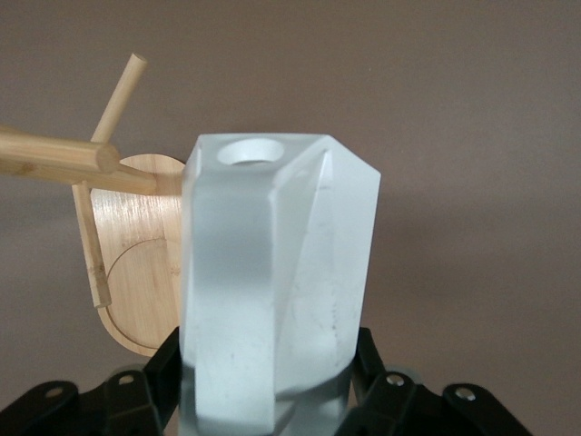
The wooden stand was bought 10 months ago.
Query: distance camera the spot at 66,417
Use m. Reply in plain English.
Result: It's 0.099m away.
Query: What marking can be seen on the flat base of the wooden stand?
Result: It has a curved line cut into it, along with faint wood grain.
Query: need distance the spot at 66,417 to the spot at 382,242
Use m. Reply in plain English.
Result: About 0.348m apart.
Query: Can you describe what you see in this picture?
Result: A white, angular object with a round opening on top is between two black gripper fingers, with a light wooden stand with pegs behind it on a plain brownish surface.
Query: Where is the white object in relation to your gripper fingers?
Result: The white object is between your two black gripper fingers.
Query: Taking depth into account, what's the distance between the point at 272,282 and the spot at 535,242, in m? Reply in plain English.
Result: I get 0.430m.
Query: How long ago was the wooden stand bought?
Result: 10 months ago
Query: Tell me the distance from the viewpoint to the point at 272,282. Use m. Reply in plain English.
Result: Around 0.103m.
